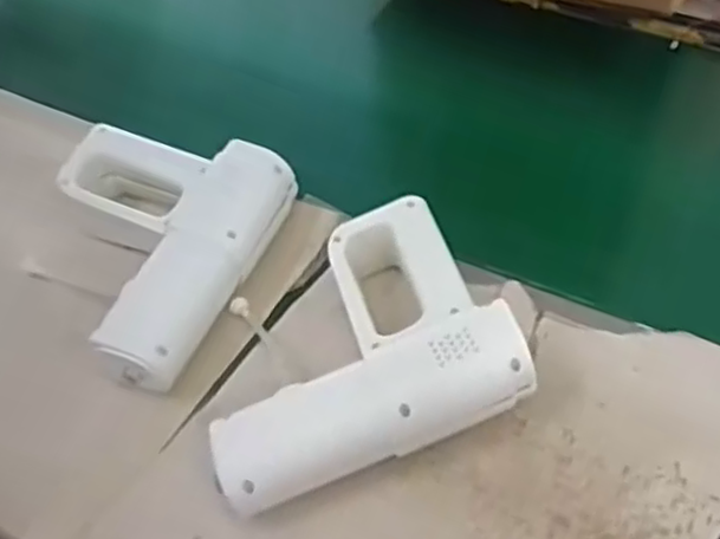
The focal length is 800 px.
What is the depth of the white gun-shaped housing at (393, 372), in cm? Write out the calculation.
Edge pixels: (210, 456), (515, 317)
Physical span ≈ 23.7 cm
Span in the image = √((515 − 210)² + (456 − 317)²) = 335 px
Distance = focal length × physical span / span in the image = 800 × 23.7 / 335 = 56.6 cm
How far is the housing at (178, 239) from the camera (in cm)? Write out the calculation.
Edge pixels: (158, 142), (158, 392)
Physical span ≈ 20.2 cm
Span in the image = 392 − 142 = 250 px
Distance = focal length × physical span / span in the image = 800 × 20.2 / 250 = 64.6 cm
